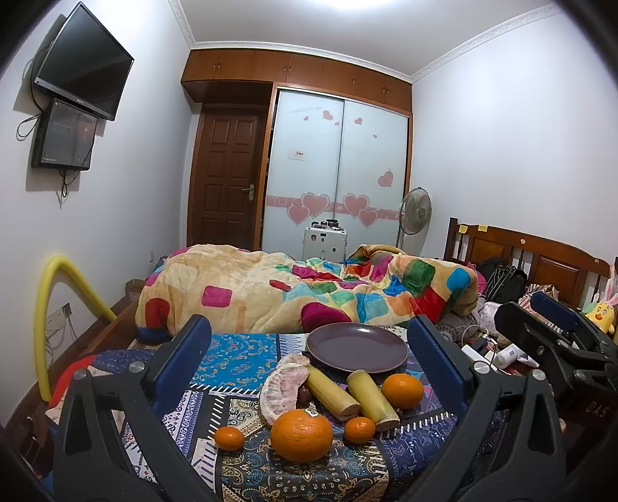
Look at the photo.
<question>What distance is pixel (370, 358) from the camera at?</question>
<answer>~39.8 cm</answer>
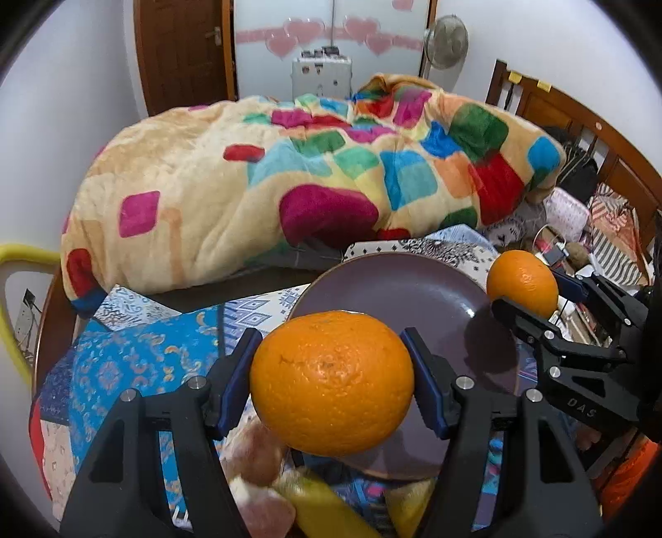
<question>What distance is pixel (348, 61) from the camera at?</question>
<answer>~114.4 cm</answer>
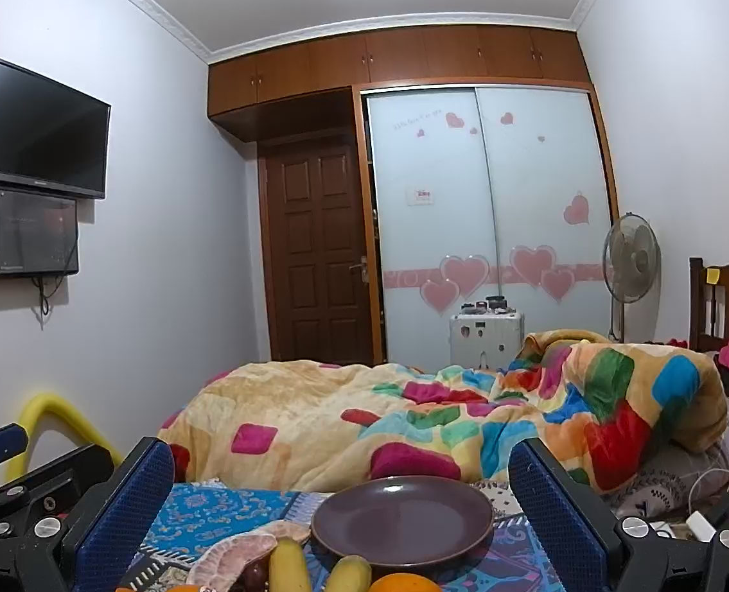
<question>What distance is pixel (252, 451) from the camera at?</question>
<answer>~71.6 cm</answer>
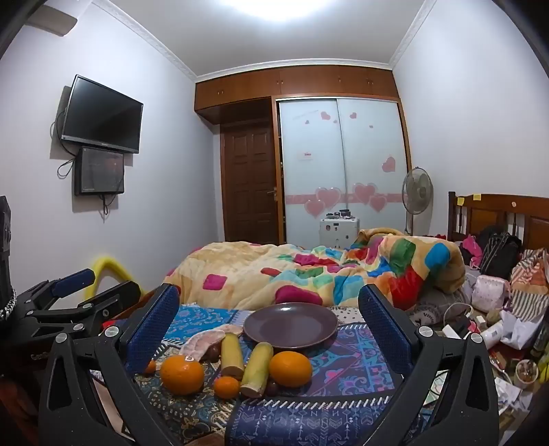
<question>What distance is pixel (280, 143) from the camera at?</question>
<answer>~222.5 cm</answer>
